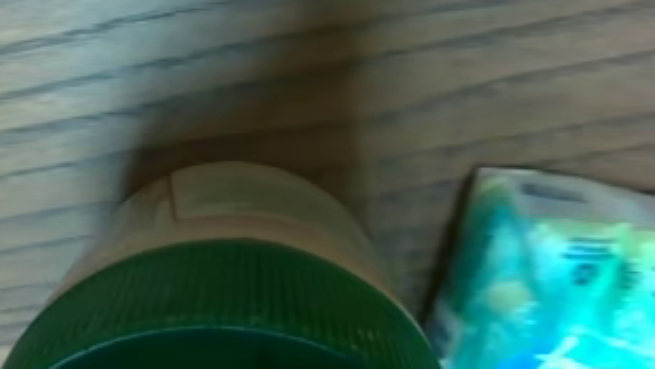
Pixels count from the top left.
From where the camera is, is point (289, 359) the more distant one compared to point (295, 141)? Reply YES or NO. NO.
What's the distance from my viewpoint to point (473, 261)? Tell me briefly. Looking through the camera, point (473, 261) is about 5.7 inches away.
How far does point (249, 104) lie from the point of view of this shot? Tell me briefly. Point (249, 104) appears at a camera distance of 5.7 inches.
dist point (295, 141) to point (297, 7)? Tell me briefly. Point (295, 141) and point (297, 7) sit about 1.1 inches from each other.
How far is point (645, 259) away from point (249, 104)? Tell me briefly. Between point (645, 259) and point (249, 104), the distance is 3.2 inches.
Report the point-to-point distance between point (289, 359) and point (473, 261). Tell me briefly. The 3D distance between point (289, 359) and point (473, 261) comes to 3.3 inches.
